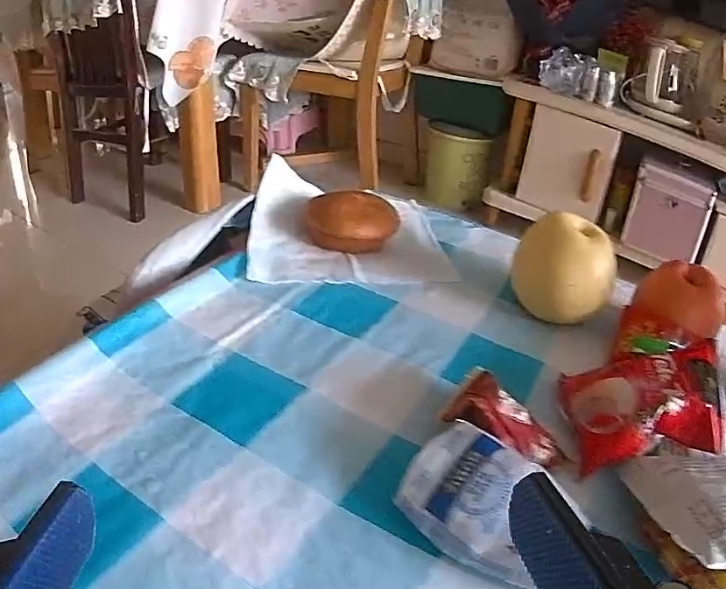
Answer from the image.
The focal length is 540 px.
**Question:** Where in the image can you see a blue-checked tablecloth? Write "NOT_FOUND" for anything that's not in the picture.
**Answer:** (222,429)

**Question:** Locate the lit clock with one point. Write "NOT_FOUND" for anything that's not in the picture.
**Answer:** NOT_FOUND

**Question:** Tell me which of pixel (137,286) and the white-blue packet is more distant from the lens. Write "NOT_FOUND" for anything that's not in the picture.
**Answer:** pixel (137,286)

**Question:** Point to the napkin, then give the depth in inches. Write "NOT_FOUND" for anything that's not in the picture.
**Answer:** (285,241), 17.3 inches

